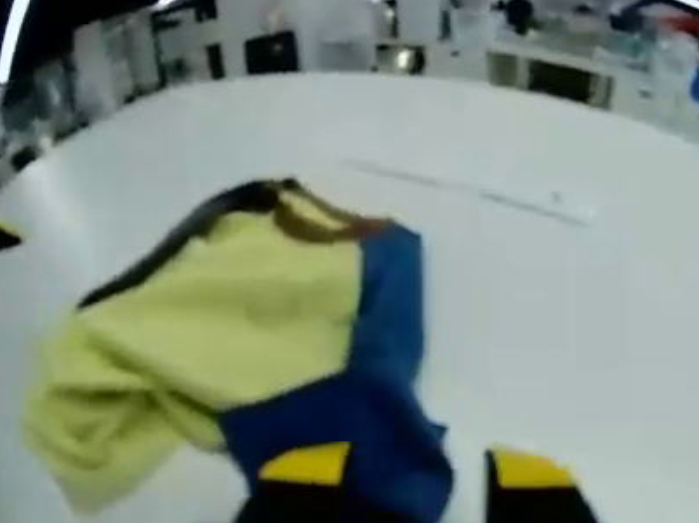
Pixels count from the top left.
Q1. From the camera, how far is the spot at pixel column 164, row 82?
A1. 481.3 centimetres

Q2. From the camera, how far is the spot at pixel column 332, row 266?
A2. 26.8 centimetres

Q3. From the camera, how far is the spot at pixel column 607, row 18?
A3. 383.0 centimetres

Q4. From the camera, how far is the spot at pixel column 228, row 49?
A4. 261.5 centimetres

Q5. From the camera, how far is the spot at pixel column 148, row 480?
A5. 16.7 centimetres

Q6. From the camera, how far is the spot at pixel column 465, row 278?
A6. 27.1 centimetres

